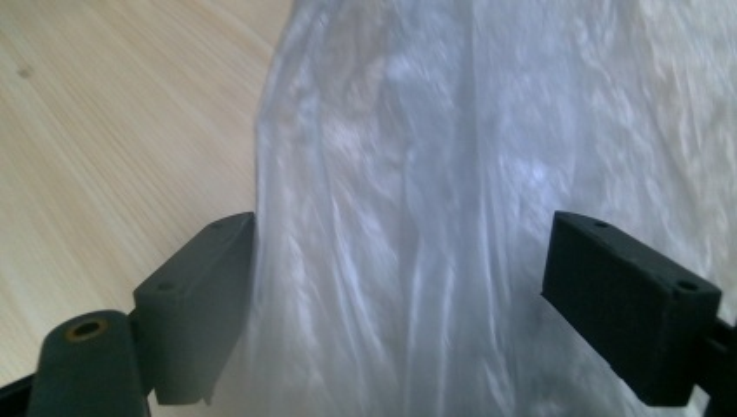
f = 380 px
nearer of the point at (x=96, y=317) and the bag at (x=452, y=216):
the point at (x=96, y=317)
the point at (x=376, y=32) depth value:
16.5 cm
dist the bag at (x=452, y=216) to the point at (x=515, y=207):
2.2 cm
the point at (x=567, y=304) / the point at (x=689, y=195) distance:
8.2 cm
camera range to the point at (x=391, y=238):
12.5 cm
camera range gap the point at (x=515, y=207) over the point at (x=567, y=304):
4.2 cm
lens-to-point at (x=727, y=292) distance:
11.5 cm
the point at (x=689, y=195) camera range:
12.9 cm
